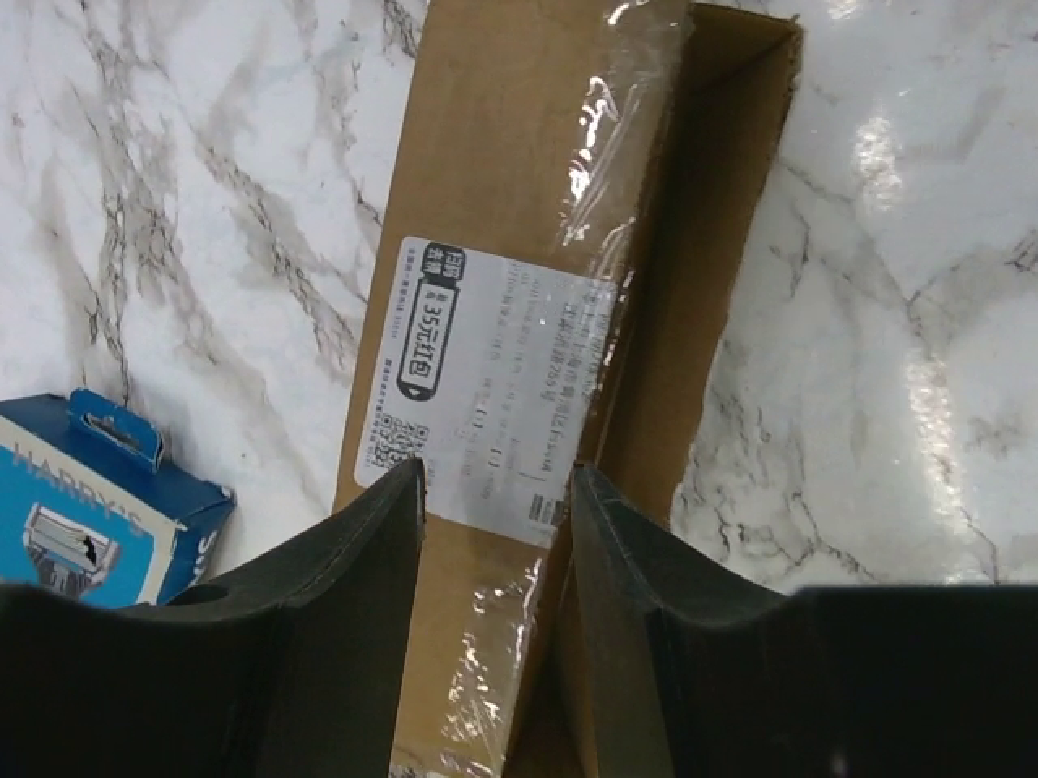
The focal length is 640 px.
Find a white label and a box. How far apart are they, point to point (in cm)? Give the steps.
White label: at (492, 344), depth ≈ 17.6 cm
Box: at (106, 525), depth ≈ 27.8 cm
Difference in the image plane ≈ 19.0 cm
Depth difference = 27.8 - 17.6 = 10.2 cm
Total distance = √(difference in the image plane² + depth difference²) = √(19.0² + 10.2²) = 21.6 cm
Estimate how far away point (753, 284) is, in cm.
22.9
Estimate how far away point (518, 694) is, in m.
0.186
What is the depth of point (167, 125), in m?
0.282
